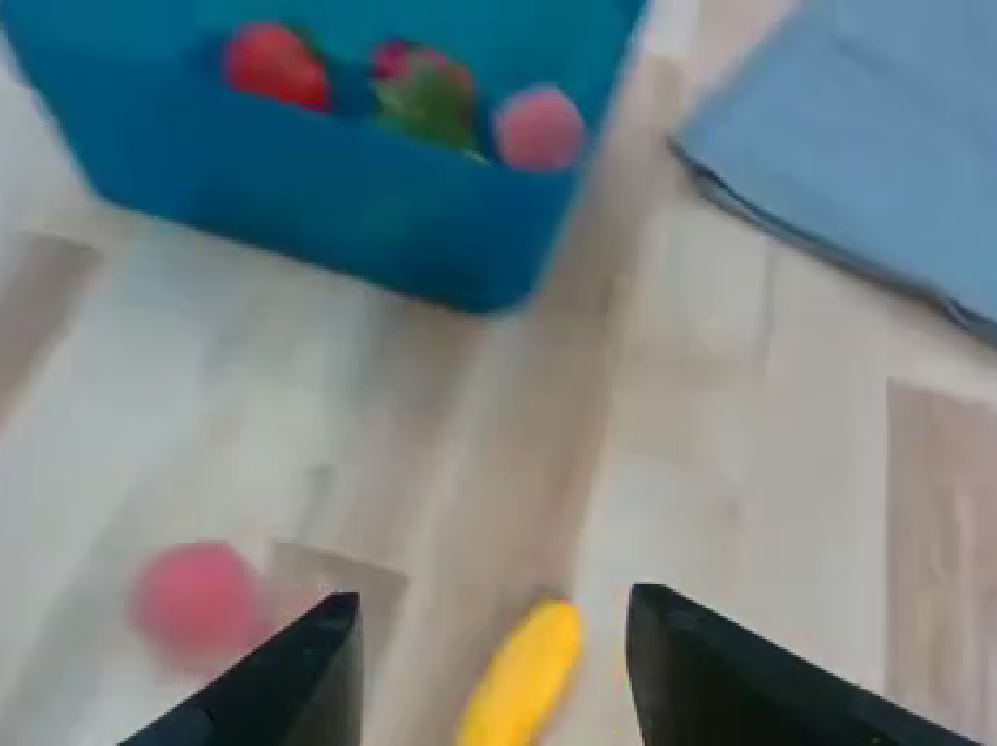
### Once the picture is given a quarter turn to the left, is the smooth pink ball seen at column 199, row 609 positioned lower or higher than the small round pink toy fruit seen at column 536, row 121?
lower

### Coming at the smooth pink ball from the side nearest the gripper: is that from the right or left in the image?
right

